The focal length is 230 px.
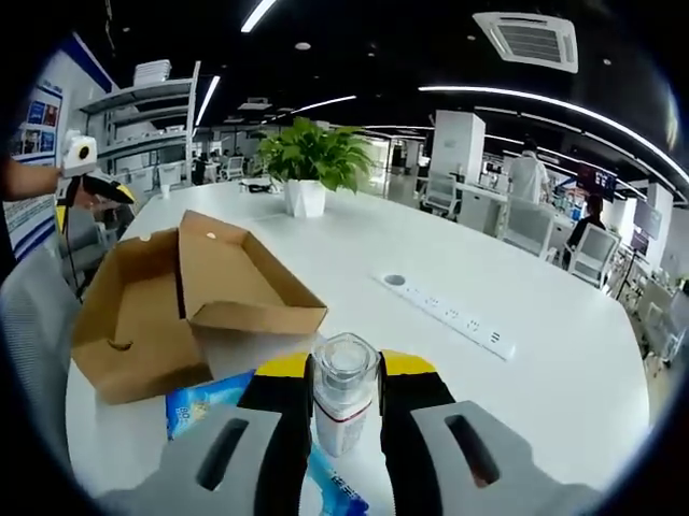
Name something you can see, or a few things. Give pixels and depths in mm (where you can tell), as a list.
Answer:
- soft blue plastic pack (210, 401): 136 mm
- small clear plastic bottle (342, 403)

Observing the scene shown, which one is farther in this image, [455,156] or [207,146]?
[207,146]

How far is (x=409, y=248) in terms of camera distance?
563 mm

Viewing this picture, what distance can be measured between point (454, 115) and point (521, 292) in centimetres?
555.9

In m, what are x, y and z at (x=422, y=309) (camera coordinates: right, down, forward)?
(0.123, 0.088, 0.343)

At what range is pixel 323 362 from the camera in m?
0.096

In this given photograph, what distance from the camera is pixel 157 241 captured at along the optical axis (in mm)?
323

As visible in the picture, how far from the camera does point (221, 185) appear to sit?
137.2cm

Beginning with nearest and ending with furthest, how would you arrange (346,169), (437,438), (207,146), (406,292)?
1. (437,438)
2. (406,292)
3. (346,169)
4. (207,146)

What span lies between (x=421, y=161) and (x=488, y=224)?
345.4 centimetres

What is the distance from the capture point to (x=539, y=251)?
126.6 centimetres

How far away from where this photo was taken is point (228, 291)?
25.1 centimetres

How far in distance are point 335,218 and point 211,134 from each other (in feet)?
22.460

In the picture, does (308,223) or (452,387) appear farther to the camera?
(308,223)

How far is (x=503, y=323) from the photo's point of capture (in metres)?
0.305

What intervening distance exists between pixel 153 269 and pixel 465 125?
5786mm

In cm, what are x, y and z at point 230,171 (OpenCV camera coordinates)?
(-285.2, -206.3, 486.7)

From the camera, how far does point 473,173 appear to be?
459.7 centimetres
